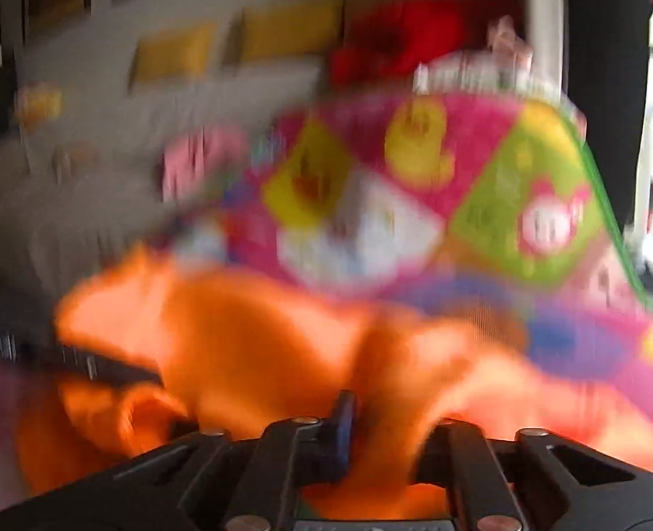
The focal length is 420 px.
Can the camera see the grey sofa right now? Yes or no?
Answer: Yes
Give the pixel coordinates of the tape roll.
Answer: Tape roll not visible
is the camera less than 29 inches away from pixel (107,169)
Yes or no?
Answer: No
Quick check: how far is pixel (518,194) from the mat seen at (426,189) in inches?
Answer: 5.4
